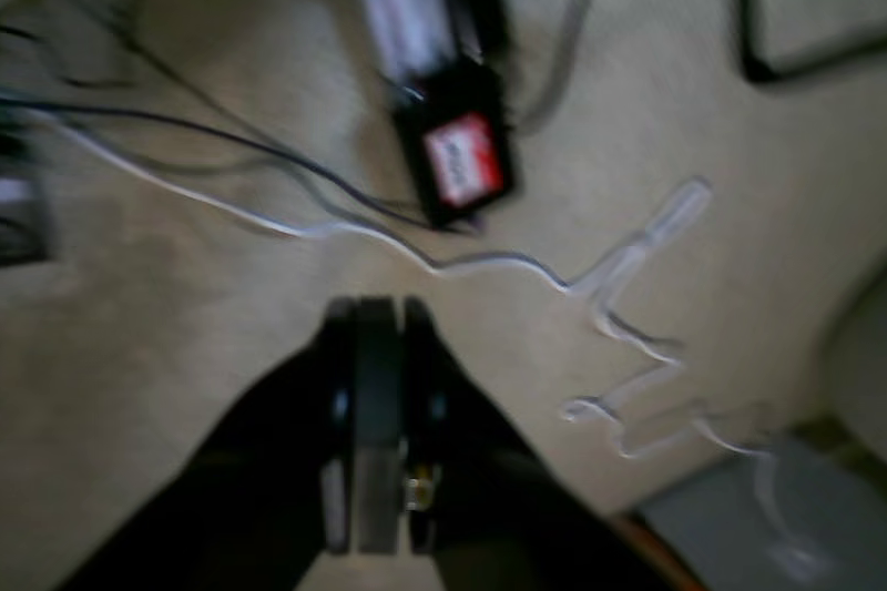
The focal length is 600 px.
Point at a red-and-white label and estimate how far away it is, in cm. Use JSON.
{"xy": [465, 161], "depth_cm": 57.6}
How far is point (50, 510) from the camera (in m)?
0.790
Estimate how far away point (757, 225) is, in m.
0.828
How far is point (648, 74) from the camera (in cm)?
65.2
